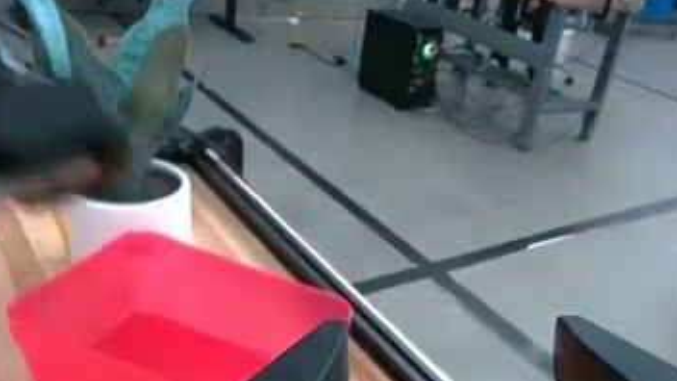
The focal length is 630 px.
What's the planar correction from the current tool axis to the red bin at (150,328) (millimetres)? 204 left, 168 down
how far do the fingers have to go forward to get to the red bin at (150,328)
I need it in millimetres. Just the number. 325
